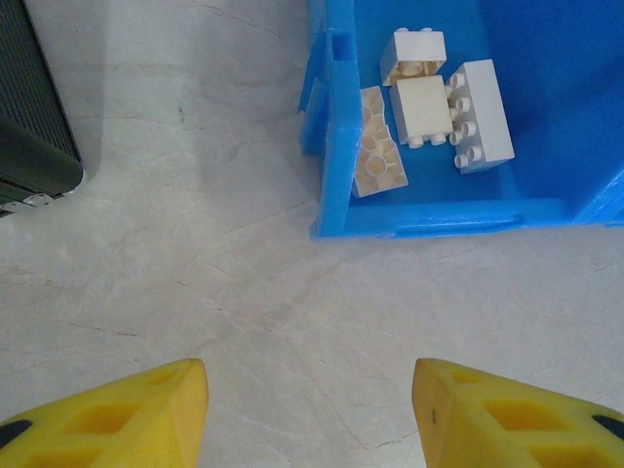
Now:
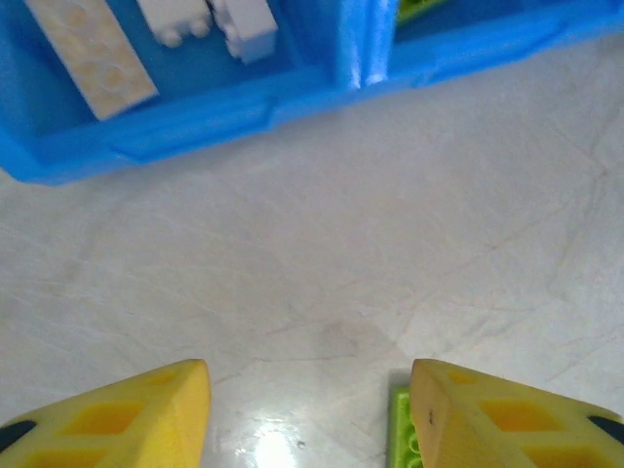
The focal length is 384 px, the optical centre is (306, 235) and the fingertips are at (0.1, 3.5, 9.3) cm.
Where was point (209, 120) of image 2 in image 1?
[466, 219]
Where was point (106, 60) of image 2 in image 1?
[376, 153]
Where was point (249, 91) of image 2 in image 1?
[503, 205]
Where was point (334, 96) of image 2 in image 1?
[565, 224]
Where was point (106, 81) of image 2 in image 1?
[372, 168]
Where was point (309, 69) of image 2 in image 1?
[552, 201]
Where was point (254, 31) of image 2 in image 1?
[498, 158]
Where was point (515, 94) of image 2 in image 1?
out of view
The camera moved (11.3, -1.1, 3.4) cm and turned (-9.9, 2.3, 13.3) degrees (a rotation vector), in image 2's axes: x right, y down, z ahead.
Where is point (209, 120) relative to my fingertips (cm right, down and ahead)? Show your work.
Same point in image 1: (466, 219)
Lens distortion: small
Without the rotation = (466, 219) rotated by (9.9, -2.3, -13.3) degrees = (437, 117)
Disparity in x = 437 - 209 = 228 px
Pixels from centre = 437 - 306 = 131 px
Depth = (focal length * move right - pixels from centre * move ahead) / disparity = (384 * 11.3 - 131 * 3.4) / 228 = (4339.2 - 445.4) / 228 = 3893.8 / 228 = 17.1 cm
Right of the camera = (x - centre x) * depth / focal length = (209 - 306) * 17.1 / 384 = -4.3 cm
Down from the camera = (y - centre y) * depth / focal length = (120 - 235) * 17.1 / 384 = -5.1 cm
From the fingertips = (right, down, depth) - fingertips = (-4.3, -5.1, 17.1) - (0.1, 3.5, 9.3) = (-4.4, -8.6, 7.8) cm
Between the fingers? no
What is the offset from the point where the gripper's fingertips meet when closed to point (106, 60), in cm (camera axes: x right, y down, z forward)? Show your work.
Same point in image 1: (376, 153)
Lens distortion: small
Without the rotation = (376, 153) rotated by (9.9, -2.3, -13.3) degrees = (334, 68)
Disparity in x = 334 - 106 = 228 px
Pixels from centre = 334 - 306 = 28 px
Depth = (focal length * move right - pixels from centre * move ahead) / disparity = (384 * 11.3 - 28 * 3.4) / 228 = (4339.2 - 95.2) / 228 = 4244 / 228 = 18.6 cm
Right of the camera ≈ -9.8 cm
Down from the camera ≈ -8.6 cm
From the fingertips = (right, down, depth) - fingertips = (-9.8, -8.6, 18.6) - (0.1, 3.5, 9.3) = (-9.9, -12.1, 9.3) cm
Between the fingers? no
